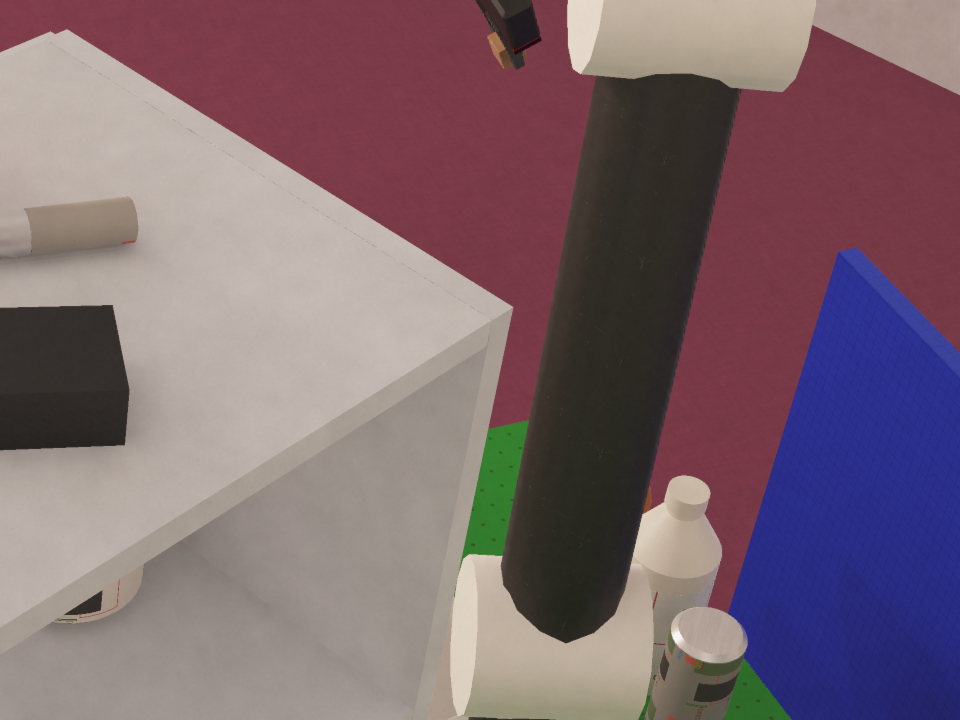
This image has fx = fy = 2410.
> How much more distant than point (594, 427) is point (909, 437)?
60.9 centimeters.
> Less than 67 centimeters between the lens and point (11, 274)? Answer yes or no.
No.
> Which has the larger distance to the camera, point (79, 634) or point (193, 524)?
Point (79, 634).
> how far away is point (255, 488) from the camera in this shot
86.5 centimeters.
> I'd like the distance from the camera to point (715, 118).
130.9 centimeters.
